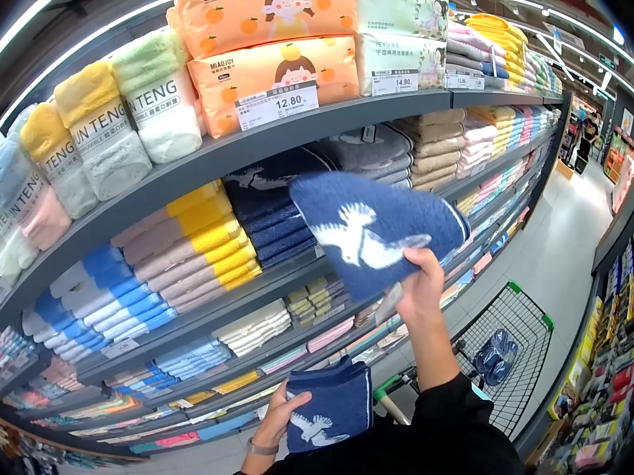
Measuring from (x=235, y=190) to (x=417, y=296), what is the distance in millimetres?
320

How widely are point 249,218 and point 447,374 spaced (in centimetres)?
41.1

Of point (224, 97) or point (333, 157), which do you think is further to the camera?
point (333, 157)

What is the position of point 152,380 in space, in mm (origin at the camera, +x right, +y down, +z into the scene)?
(-469, 404, 488)

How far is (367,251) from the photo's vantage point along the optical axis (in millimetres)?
267

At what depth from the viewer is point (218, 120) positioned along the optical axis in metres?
0.24

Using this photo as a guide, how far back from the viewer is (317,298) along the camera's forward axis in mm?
602

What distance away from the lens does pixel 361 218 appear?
271mm

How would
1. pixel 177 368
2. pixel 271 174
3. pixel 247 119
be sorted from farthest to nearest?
pixel 177 368, pixel 271 174, pixel 247 119

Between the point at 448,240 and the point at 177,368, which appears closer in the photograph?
the point at 448,240

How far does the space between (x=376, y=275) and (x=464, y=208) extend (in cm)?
70.0

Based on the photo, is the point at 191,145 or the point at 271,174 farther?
the point at 271,174

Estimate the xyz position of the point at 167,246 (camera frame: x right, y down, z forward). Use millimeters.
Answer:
(-227, 12, 321)

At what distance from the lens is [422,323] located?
29.6 cm

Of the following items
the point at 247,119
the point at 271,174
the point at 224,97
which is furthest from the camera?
the point at 271,174

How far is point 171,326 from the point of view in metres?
0.40

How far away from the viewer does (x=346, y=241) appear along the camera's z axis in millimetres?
270

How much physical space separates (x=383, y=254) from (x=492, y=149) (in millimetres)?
706

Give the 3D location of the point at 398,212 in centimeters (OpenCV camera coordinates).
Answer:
(9.4, -2.9, 26.8)

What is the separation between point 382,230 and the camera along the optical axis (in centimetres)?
26.7

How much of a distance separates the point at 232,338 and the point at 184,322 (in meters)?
0.17

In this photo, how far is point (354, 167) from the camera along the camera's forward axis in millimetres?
422

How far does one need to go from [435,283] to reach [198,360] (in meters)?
0.59
